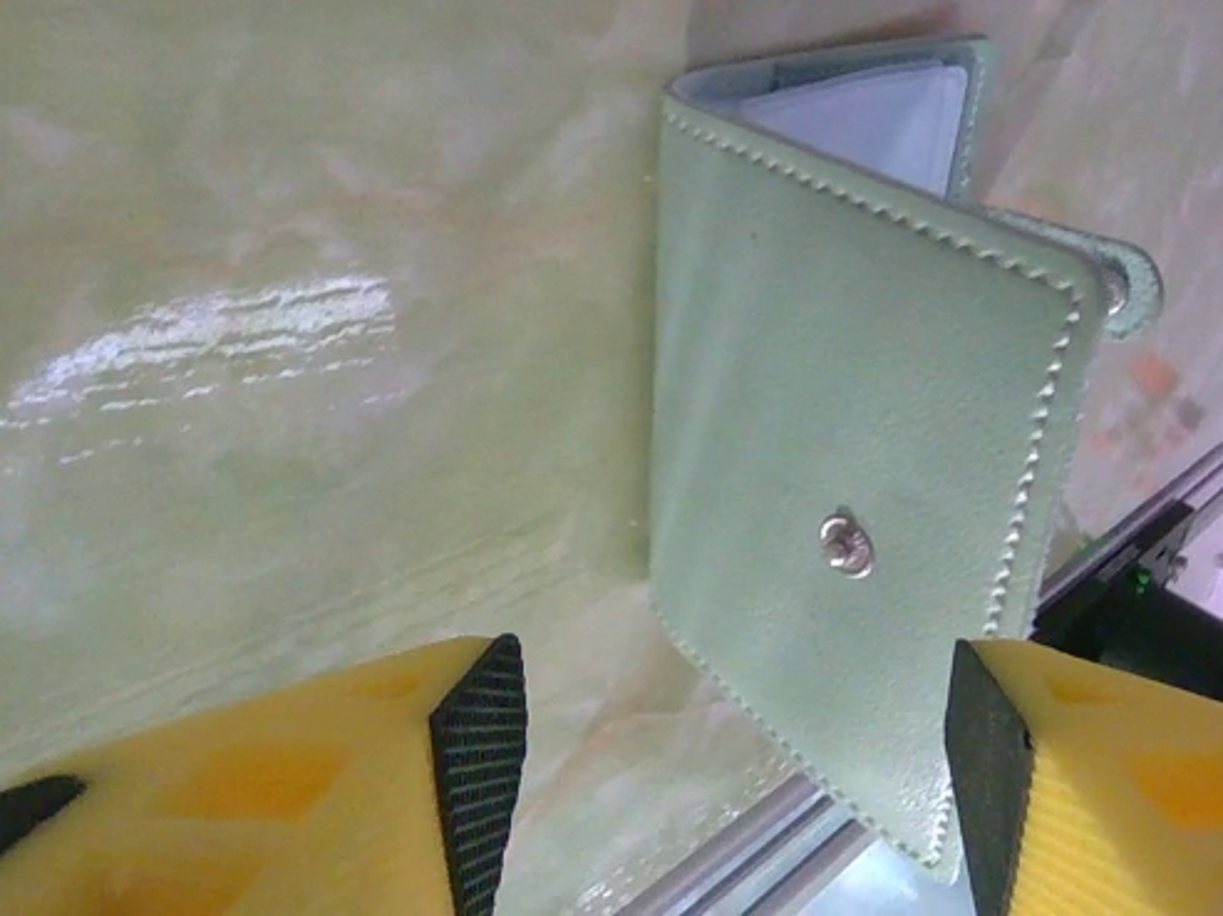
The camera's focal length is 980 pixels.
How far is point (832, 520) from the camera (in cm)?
14.3
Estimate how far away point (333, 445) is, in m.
0.131
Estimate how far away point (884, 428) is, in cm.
13.0
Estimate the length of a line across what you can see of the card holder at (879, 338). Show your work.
True size ≈ 13.9 cm
Edges: (892, 841), (915, 42)
Apparent size = √((915 - 892)² + (841 - 42)²) = 799 px
